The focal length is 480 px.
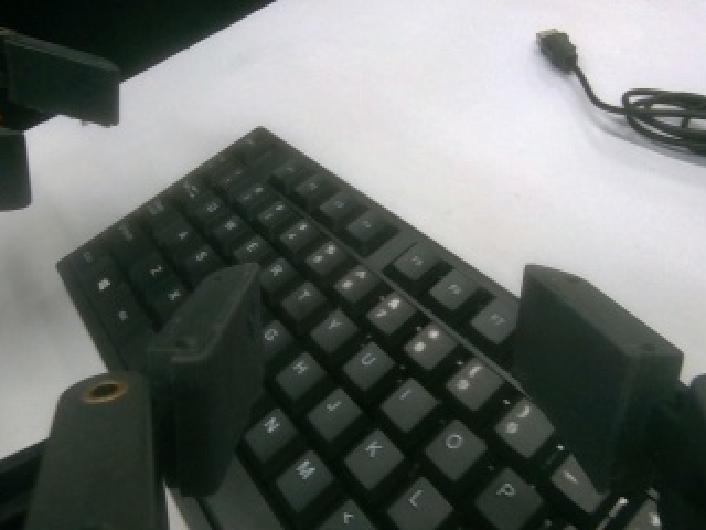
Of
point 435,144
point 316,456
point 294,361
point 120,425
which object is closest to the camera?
point 120,425

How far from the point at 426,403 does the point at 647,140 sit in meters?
0.18

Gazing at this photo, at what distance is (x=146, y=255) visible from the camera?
0.21 m

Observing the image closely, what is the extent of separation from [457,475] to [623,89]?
0.23 meters

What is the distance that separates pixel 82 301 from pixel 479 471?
0.584ft

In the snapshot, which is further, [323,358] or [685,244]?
[685,244]

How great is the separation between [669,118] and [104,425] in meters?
0.27

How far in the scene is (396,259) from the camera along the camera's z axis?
0.615 feet

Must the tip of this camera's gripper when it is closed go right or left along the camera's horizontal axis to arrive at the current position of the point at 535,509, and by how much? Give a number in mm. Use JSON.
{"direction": "right", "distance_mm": 40}

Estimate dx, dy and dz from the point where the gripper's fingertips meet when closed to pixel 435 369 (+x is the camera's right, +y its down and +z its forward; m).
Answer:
(0.019, 0.027, 0.041)

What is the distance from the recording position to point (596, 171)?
22.6 centimetres

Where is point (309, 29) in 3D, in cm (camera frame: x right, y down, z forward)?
(-3.3, -18.3, 37.1)

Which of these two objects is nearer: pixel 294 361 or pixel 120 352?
pixel 294 361

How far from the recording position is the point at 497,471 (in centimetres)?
13.3

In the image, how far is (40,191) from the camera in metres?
0.30

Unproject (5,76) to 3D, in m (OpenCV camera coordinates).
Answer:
(-0.132, -0.072, 0.178)

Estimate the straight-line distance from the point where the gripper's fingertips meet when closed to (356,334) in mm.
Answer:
58

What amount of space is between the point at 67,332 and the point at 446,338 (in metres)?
0.17

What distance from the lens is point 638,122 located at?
0.761 ft

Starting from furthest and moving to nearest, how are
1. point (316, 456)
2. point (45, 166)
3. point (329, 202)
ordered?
point (45, 166), point (329, 202), point (316, 456)

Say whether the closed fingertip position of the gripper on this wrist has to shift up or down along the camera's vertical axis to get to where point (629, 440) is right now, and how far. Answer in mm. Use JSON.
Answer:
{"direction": "down", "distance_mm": 18}

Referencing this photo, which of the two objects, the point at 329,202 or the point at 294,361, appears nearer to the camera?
the point at 294,361

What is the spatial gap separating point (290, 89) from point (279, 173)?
0.382ft

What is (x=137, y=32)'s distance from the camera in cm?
42.4

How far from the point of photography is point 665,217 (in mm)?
202

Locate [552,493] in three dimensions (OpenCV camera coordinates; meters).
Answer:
(0.053, 0.061, 0.127)

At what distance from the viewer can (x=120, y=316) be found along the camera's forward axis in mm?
196
